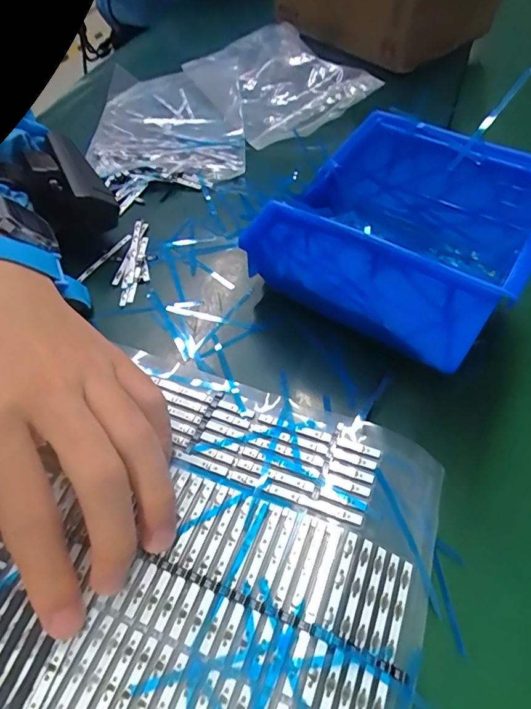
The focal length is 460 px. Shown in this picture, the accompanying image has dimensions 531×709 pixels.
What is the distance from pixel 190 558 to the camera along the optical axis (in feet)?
0.620

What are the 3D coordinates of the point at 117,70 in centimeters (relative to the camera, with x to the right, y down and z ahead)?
(-14.2, -27.4, 43.9)

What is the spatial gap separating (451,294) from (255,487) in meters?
0.121

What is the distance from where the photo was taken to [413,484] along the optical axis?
211 millimetres

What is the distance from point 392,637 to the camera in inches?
6.84

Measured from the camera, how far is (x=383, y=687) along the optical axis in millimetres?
164

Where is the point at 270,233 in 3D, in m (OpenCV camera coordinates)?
(0.002, -0.065, 0.244)

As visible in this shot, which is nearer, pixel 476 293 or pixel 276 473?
pixel 476 293

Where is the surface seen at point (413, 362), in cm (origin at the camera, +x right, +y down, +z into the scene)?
(8.1, 0.5, 24.8)

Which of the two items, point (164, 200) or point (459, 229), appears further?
point (164, 200)

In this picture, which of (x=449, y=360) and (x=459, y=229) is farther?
(x=459, y=229)

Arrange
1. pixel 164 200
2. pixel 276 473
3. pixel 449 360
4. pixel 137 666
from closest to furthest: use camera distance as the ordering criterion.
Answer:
pixel 137 666 → pixel 276 473 → pixel 449 360 → pixel 164 200

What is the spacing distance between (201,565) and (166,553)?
0.016 m

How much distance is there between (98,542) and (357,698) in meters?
0.108

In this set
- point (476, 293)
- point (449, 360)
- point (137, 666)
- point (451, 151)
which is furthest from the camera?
point (451, 151)

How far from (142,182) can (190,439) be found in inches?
8.92

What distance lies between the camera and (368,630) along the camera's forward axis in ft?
0.563

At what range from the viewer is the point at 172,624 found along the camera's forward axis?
0.174 m

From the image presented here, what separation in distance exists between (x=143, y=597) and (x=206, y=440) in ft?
0.232

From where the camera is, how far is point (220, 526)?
0.643 ft

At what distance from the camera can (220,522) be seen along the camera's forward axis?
19.7 centimetres

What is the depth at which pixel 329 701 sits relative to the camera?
6.16 inches

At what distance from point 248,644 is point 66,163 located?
0.934 ft
